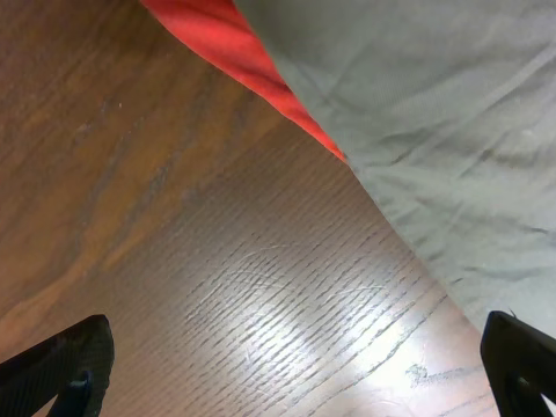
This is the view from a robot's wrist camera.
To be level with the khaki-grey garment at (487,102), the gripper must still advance 12.7 cm.
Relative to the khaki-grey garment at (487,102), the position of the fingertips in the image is lower.
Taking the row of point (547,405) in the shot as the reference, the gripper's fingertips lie above it.
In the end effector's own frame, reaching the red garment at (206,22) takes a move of 4.3 cm to the left, 7.7 cm up and 13.1 cm forward.
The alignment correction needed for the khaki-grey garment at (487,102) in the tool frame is 9.9 cm to the right and 4.0 cm up.
